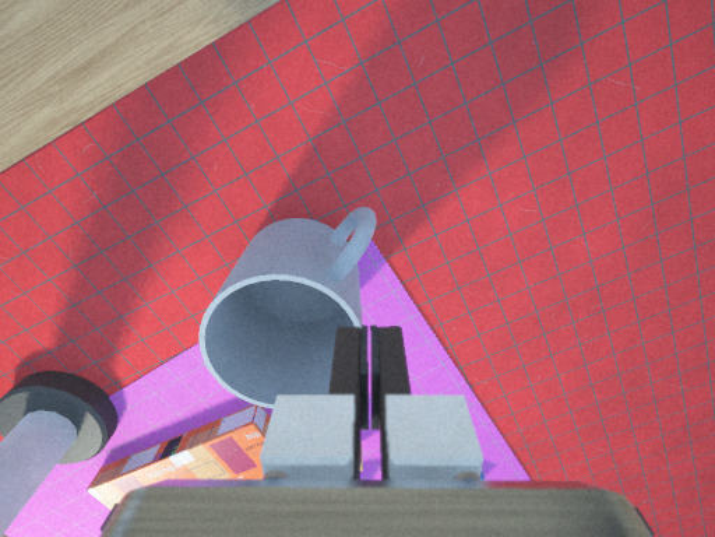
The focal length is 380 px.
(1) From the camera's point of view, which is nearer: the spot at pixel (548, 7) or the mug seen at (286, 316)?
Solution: the spot at pixel (548, 7)
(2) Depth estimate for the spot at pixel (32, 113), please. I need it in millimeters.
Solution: The depth is 815 mm.
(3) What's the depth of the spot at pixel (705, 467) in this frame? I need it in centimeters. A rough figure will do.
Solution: Its depth is about 40 cm.
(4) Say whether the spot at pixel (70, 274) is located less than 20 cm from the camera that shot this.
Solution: no
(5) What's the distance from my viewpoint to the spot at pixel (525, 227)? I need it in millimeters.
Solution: About 280 mm from the camera.
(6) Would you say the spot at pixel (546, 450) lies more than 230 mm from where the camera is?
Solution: yes
